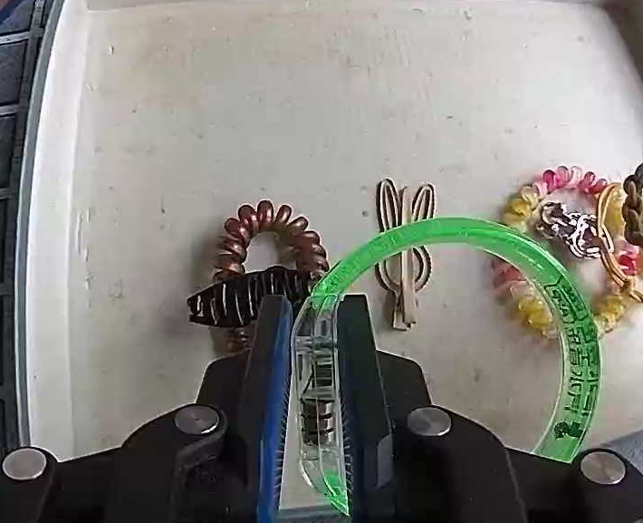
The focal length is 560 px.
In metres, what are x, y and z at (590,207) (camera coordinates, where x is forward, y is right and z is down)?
(0.216, 0.114, -0.020)

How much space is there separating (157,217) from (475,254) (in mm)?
120

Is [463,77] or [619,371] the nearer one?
[619,371]

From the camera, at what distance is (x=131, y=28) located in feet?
0.728

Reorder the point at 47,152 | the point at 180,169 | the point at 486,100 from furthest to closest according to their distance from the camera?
the point at 486,100 → the point at 180,169 → the point at 47,152

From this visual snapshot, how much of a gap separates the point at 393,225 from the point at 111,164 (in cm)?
11.1

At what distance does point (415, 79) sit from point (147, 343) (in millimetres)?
152

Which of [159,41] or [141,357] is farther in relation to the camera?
[159,41]

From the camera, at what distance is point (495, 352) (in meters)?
0.199

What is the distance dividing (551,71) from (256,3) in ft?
0.463

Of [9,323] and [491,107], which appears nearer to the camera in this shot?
[9,323]

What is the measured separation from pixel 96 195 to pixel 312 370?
12.3 centimetres

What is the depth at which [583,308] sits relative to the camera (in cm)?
13.5

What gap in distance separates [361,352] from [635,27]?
26.0 centimetres

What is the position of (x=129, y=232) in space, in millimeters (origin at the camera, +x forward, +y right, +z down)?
(199, -71, -9)

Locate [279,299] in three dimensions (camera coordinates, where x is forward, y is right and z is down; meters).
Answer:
(0.119, -0.009, 0.008)

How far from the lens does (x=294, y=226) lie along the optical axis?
0.637ft

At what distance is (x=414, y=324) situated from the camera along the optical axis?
0.651 ft

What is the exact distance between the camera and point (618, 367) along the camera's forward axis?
20.1cm

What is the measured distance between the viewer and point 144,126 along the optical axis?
21.0 centimetres

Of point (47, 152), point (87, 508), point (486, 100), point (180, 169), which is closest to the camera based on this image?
point (87, 508)

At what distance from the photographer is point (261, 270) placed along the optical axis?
17.9 centimetres

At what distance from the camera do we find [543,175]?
8.42 inches
